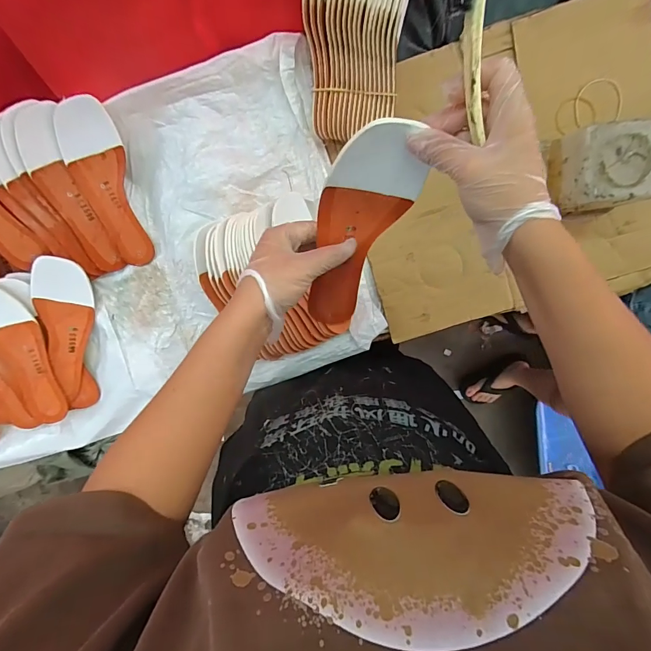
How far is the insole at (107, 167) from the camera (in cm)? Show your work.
Edge pixels: (75, 95), (131, 265)
Real span ≈ 27.2 cm
Apparent span = √((131 − 75)² + (265 − 95)²) = 179 px
Focal length ≈ 390 px
Depth = focal length × real span ÷ apparent span = 390 × 27.2 ÷ 179 = 59.3 cm
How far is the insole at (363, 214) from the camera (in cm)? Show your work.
Edge pixels: (420, 122), (313, 318)
Real span ≈ 21.9 cm
Apparent span = √((420 − 313)² + (318 − 122)²) = 223 px
Depth = focal length × real span ÷ apparent span = 390 × 21.9 ÷ 223 = 38.3 cm
